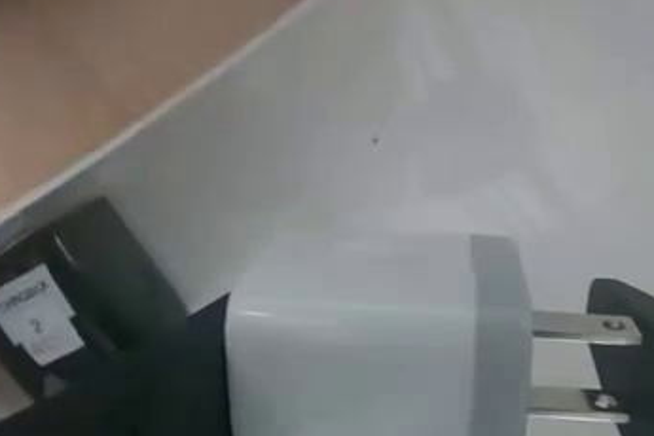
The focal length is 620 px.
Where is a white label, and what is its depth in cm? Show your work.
Location: (29, 306)
Edge pixels: (9, 336), (65, 300)
Apparent size = √((65 - 9)² + (336 - 300)²) = 67 px
Actual size ≈ 1.6 cm
Depth = focal length × actual size / apparent size = 620 × 1.6 / 67 = 14.8 cm
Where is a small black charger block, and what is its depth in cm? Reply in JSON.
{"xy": [67, 304], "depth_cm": 13.9}
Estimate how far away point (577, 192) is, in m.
0.162
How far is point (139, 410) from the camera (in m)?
0.062
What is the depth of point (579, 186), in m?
0.161
